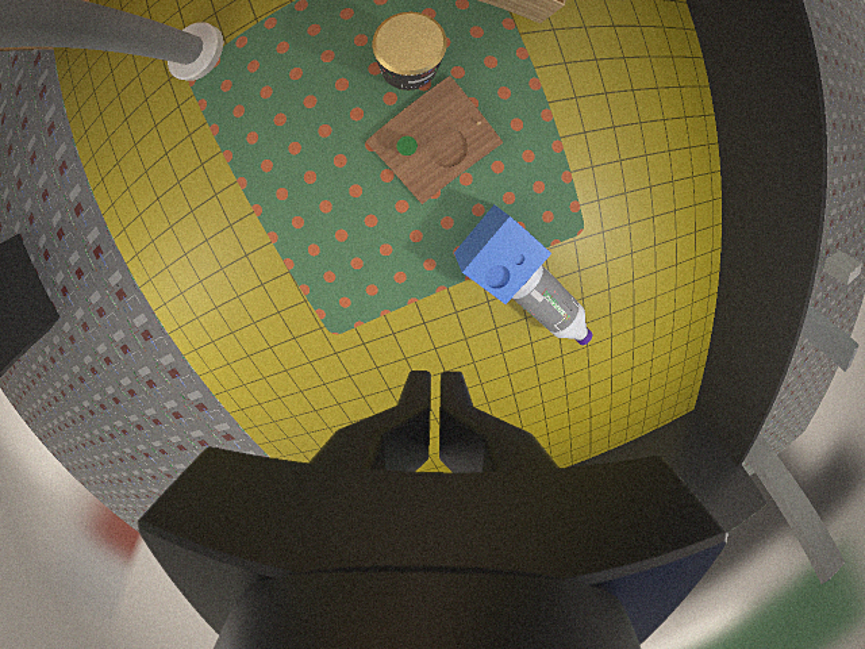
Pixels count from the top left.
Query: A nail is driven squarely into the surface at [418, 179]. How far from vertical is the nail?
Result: 0 degrees
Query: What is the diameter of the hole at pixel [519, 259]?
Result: 15 mm
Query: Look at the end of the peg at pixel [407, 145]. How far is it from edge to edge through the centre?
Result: 25 mm
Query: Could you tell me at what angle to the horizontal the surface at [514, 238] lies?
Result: 0 degrees
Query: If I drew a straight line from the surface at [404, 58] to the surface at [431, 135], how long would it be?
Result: 138 mm
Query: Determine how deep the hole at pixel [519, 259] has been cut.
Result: 4 mm
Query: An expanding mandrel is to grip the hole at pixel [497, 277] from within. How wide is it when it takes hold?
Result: 33 mm
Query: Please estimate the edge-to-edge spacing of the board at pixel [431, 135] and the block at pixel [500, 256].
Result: 65 mm
